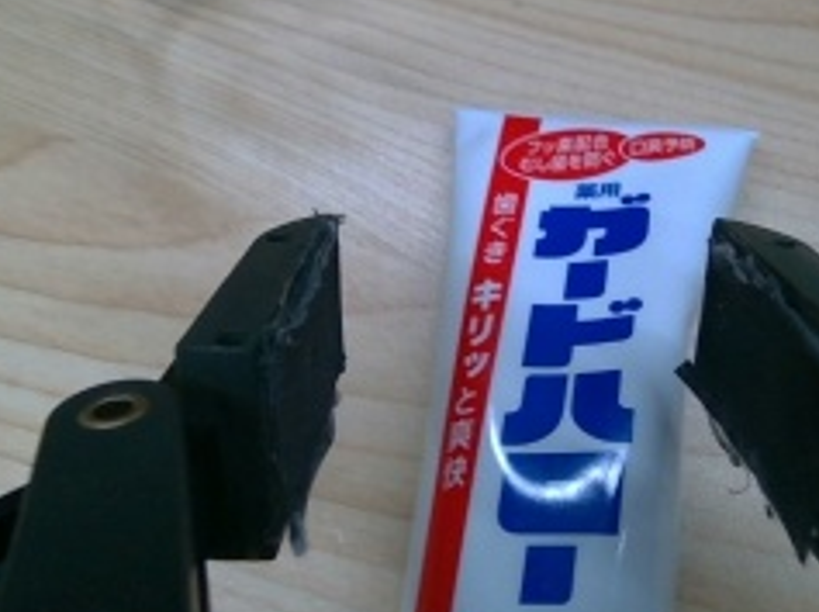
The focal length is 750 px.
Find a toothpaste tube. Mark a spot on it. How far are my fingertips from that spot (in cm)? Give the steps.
Where the fingertips would meet: at (521, 292), depth ≈ 11.2 cm
Toothpaste tube: at (592, 202), depth ≈ 13.9 cm
Forward = object depth - fingertip depth = 13.9 - 11.2 = 2.7 cm
Right of the fingertips ≈ 1.5 cm
Down from the fingertips ≈ -1.5 cm
Total distance = √(forward² + right² + down²) = √(2.7² + 1.5² + (-1.5)²) = 3.4 cm
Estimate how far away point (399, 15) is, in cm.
18.1
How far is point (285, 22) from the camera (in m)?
0.181
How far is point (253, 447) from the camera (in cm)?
7.4
